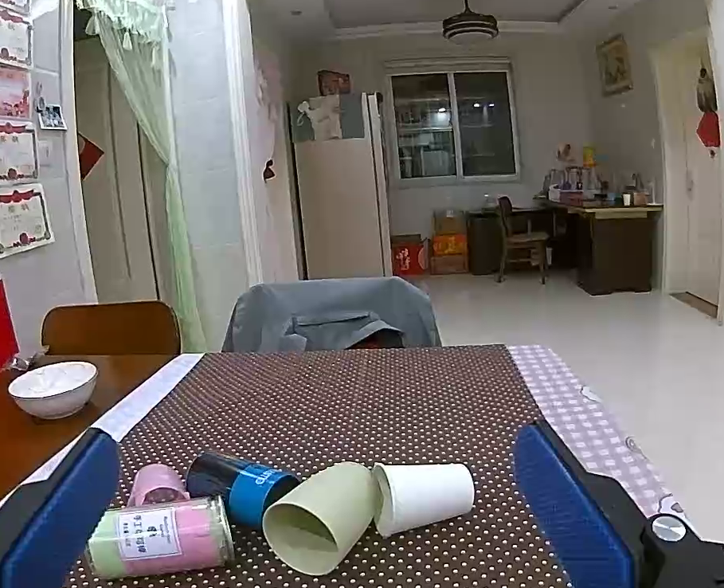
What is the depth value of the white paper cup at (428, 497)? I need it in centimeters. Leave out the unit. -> 42
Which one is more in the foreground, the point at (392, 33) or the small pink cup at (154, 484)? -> small pink cup at (154, 484)
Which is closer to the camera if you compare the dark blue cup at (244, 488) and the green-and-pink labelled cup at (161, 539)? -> green-and-pink labelled cup
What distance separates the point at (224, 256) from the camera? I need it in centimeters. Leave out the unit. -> 255
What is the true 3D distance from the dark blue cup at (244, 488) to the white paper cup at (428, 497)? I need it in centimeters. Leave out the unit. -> 17
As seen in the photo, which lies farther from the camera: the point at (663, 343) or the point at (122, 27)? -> point at (663, 343)
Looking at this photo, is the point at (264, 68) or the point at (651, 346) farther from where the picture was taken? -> point at (264, 68)
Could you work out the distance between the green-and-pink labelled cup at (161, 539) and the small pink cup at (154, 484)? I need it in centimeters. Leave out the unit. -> 9
